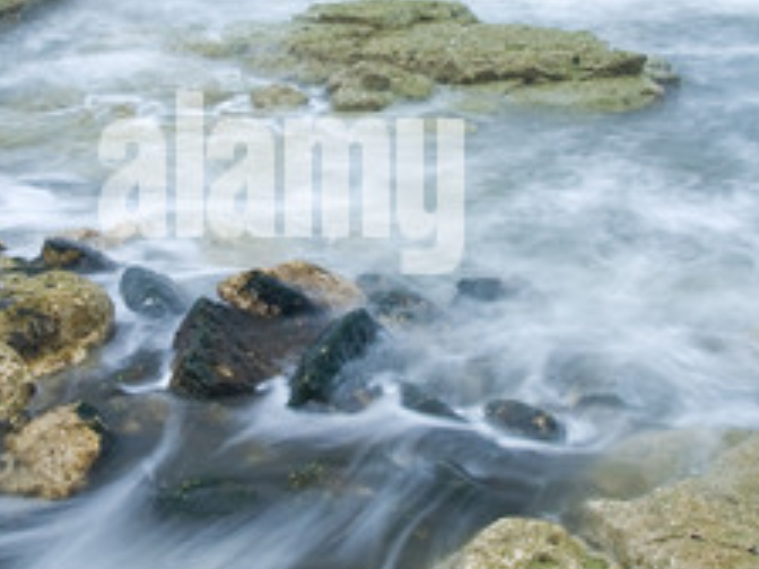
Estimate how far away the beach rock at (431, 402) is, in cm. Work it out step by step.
Opposite edges: (399, 388), (464, 420)
Real size ≈ 44.0 cm
Size in pixels = √((464 − 399)² + (420 − 388)²) = 72 px
Focal length ≈ 910 px
Distance = focal length × real size ÷ size in pixels = 910 × 44.0 ÷ 72 = 556.1 cm
